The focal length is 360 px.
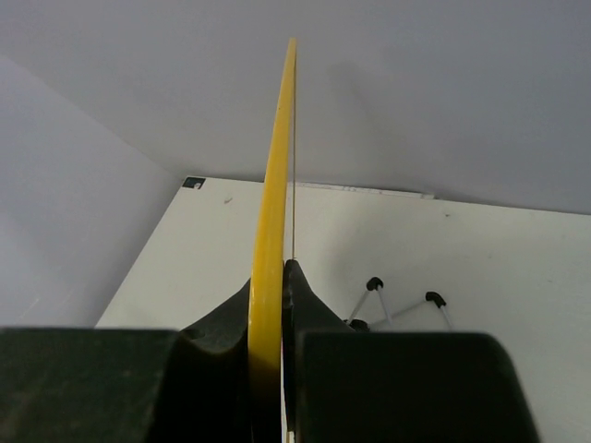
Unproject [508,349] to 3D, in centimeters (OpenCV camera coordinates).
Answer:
(21.5, 12.4, 36.2)

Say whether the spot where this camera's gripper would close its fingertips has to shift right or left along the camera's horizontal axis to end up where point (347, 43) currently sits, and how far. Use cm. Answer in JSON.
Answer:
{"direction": "right", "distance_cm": 5.4}

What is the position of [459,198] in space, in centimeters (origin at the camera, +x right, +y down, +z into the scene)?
(22.1, -3.8, 48.6)

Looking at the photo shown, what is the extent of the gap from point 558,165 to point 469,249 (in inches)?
5.26

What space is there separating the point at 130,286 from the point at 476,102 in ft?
2.886

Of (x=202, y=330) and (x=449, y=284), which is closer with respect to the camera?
(x=202, y=330)

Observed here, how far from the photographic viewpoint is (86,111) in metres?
0.900

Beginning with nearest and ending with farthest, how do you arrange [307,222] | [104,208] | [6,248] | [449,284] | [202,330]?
[202,330]
[449,284]
[307,222]
[6,248]
[104,208]

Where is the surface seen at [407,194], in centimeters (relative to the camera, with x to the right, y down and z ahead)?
(16.7, -4.9, 53.9)

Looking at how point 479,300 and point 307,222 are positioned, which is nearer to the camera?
point 479,300

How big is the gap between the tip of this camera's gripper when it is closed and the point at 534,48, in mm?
252

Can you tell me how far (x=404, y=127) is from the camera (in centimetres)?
40.8

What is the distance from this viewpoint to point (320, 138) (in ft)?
1.708

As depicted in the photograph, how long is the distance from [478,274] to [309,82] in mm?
295

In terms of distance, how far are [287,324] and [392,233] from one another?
0.458m

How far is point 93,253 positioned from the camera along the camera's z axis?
0.955 metres

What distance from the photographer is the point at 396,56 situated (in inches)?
12.61

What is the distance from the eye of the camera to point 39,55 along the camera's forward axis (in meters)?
0.710

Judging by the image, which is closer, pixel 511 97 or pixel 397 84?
pixel 511 97

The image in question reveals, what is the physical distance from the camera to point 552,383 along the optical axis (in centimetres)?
32.8

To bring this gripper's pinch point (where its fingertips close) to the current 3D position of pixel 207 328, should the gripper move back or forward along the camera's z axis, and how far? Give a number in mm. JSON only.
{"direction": "back", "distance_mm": 72}

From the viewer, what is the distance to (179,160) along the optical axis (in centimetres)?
92.9

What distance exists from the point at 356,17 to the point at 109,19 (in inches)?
14.22

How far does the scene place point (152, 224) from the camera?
1.051 metres

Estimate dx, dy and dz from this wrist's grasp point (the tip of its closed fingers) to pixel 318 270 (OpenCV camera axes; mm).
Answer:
(41, 52, 419)

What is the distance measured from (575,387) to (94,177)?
1023 mm

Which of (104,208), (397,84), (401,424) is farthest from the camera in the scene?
(104,208)
